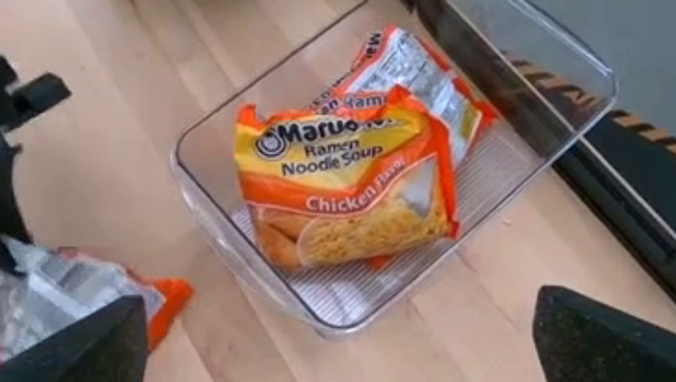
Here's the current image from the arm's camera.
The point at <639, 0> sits 165.1 cm from the camera.
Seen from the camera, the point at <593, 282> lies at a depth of 42.5 cm.
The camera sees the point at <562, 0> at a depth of 165.2 cm.
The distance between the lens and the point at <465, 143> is 44.0 cm.
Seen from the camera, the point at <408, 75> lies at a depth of 41.4 cm.
